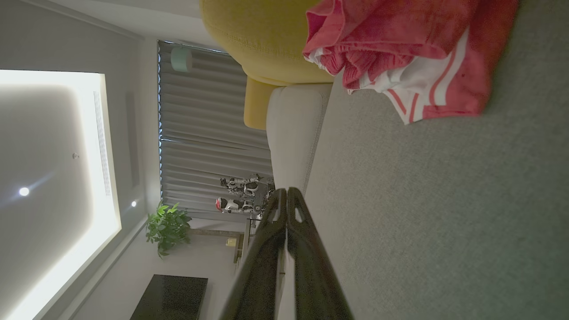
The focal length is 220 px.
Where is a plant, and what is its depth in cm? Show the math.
Position in the image: (166, 222)
Opposite edges: (151, 242), (186, 212)
Span in pixels = √((186 - 151)² + (242 - 212)²) = 46 px
Real span ≈ 69.8 cm
Depth = focal length · real span / span in pixels = 220 · 69.8 / 46 = 333.8 cm
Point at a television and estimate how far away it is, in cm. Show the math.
Position in the image: (172, 297)
Opposite edges: (142, 297), (203, 297)
Span in pixels = 203 - 142 = 61 px
Real span ≈ 73.8 cm
Depth = focal length · real span / span in pixels = 220 · 73.8 / 61 = 266.2 cm
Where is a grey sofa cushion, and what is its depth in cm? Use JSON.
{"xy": [437, 199], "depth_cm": 14.6}
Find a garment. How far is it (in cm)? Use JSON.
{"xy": [418, 48], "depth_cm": 13.1}
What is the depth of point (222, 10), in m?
0.45
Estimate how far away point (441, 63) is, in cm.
13.9
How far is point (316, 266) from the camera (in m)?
0.06
